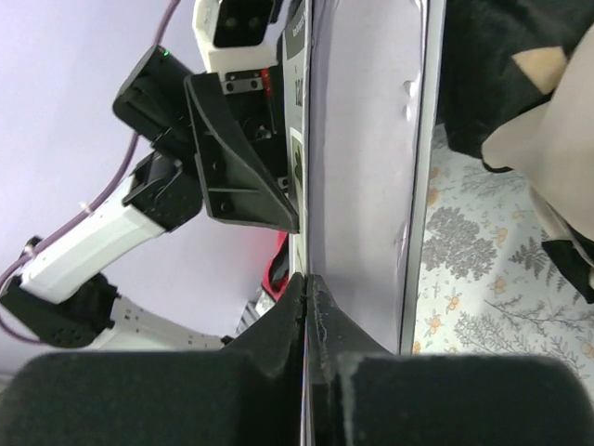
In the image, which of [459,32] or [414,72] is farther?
[459,32]

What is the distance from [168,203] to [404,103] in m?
0.303

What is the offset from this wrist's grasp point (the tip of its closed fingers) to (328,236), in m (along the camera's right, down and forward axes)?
(0.007, -0.015, -0.003)

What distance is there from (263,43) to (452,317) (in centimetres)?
36.0

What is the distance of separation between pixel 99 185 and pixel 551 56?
795mm

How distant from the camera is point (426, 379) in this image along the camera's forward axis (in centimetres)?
3.2

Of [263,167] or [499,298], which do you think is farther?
[499,298]

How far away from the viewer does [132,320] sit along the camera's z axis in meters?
0.550

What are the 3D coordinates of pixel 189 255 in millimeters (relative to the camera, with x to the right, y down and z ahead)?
(-246, 76, 930)

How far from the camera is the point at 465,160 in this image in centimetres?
53.6

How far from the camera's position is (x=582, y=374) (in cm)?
32.9

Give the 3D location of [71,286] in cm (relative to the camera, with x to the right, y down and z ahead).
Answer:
(-25.9, 7.3, 46.5)

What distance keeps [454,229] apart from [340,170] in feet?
1.357

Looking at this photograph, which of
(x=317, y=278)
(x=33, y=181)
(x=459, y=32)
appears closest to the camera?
(x=317, y=278)

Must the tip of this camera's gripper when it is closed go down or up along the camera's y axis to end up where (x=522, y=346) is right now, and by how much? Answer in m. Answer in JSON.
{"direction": "down", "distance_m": 0.100}

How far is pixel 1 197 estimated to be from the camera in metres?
0.772

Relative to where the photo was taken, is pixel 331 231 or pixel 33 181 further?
pixel 33 181

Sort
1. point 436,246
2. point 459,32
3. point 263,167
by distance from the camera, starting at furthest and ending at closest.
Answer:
point 436,246 → point 459,32 → point 263,167

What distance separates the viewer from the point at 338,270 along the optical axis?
14.7cm

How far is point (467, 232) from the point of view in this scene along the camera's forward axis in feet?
1.608

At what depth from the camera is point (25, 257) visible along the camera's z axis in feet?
1.546

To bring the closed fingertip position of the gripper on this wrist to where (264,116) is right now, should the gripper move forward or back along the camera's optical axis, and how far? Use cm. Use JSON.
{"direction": "forward", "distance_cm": 16.4}

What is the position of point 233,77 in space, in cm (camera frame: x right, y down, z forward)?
(-4.7, -10.8, 30.0)

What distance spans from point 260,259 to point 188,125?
0.664 m

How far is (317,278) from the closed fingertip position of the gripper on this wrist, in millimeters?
23

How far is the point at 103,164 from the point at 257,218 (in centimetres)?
67.4

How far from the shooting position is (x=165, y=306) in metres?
0.936
